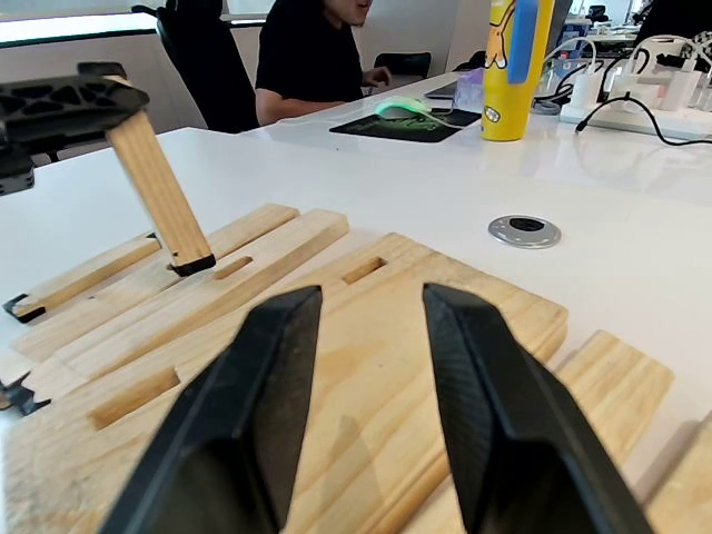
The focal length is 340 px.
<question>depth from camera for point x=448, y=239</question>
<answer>0.295 metres</answer>
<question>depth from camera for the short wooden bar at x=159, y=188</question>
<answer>0.213 metres</answer>
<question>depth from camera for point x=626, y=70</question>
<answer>0.560 metres</answer>
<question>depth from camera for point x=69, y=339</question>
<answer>0.195 metres</answer>
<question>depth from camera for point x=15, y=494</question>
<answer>0.119 metres</answer>
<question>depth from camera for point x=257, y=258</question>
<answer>0.253 metres</answer>
